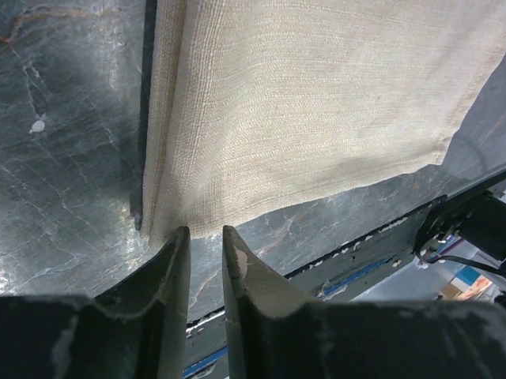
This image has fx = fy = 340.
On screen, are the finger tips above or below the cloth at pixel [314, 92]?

below

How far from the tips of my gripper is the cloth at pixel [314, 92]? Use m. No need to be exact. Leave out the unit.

0.08

